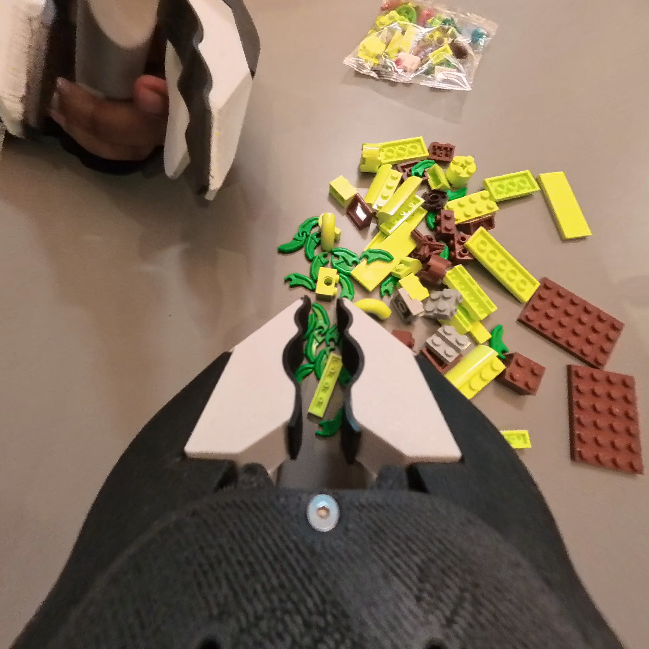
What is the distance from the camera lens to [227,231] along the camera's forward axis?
6.66 inches

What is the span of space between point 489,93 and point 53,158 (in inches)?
12.17

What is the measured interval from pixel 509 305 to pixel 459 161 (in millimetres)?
94

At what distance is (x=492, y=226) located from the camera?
16.2cm

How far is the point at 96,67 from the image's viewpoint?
0.122m

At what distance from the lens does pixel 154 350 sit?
149 mm

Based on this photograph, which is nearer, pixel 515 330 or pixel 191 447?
pixel 191 447

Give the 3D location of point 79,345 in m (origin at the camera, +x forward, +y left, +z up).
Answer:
(0.149, 0.134, -0.012)

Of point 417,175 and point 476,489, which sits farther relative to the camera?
point 417,175

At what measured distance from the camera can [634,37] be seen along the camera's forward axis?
218mm

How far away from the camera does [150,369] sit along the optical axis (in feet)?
0.480

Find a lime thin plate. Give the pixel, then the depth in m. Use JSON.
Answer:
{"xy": [326, 386], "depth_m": 0.139}

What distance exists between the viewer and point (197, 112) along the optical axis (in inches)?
3.38

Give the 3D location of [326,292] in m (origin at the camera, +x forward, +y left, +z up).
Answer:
(0.150, -0.001, 0.018)

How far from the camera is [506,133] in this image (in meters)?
0.191

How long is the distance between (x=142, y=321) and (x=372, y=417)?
14.3cm

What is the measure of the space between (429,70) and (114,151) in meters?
0.212

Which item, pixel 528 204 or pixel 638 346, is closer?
pixel 638 346
